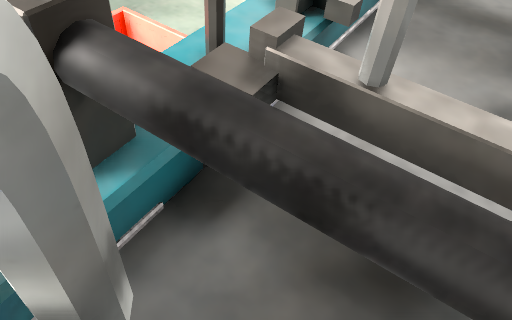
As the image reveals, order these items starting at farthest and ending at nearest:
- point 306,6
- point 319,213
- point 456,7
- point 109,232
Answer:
point 456,7, point 306,6, point 109,232, point 319,213

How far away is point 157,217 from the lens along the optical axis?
0.557 meters

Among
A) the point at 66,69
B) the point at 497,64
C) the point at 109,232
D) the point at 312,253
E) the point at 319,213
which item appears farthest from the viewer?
the point at 497,64

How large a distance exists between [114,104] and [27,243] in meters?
0.161

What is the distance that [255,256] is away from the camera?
0.527 meters

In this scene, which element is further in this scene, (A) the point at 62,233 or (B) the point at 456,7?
(B) the point at 456,7

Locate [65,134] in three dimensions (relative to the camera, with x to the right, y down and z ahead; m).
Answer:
(-0.103, -0.014, 0.223)

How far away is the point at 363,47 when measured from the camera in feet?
2.915

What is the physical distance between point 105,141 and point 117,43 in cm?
16.6

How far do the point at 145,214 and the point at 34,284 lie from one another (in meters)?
0.277

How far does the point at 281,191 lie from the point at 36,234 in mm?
159

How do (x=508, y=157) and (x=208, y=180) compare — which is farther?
(x=208, y=180)

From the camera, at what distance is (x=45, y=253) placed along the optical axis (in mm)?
246

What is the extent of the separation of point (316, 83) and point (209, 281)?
0.292 metres

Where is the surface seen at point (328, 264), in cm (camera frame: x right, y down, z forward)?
(9.3, 13.4, 52.6)

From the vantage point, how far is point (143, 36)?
4.300 feet

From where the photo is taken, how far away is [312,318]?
1.564 feet

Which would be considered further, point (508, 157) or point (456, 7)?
point (456, 7)

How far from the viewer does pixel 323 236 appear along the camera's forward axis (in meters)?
0.554

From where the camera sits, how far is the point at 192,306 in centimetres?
47.7

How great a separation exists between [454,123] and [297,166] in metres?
0.285

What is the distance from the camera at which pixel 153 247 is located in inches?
20.70

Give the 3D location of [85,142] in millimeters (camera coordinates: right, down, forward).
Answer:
(-195, -20, 470)
